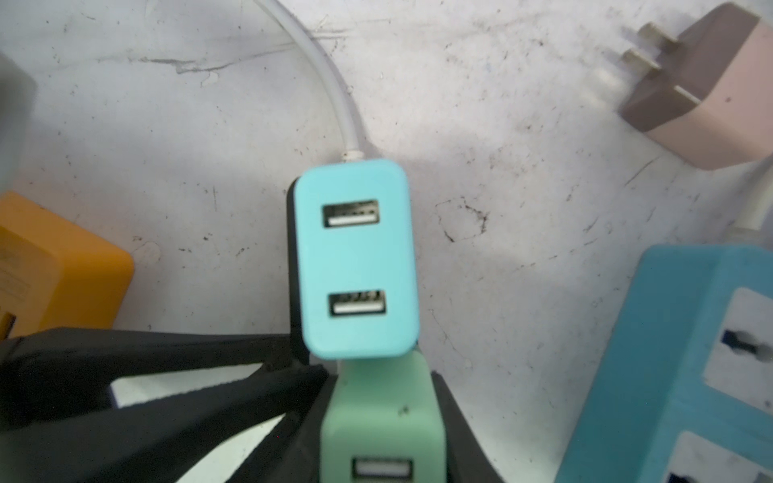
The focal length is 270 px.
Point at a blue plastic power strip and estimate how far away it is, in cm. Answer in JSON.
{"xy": [355, 250], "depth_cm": 5.7}
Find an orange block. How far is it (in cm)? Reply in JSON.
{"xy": [65, 272], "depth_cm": 11.6}
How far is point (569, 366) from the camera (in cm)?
12.4
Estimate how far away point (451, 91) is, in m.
0.135
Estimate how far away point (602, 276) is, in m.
0.125
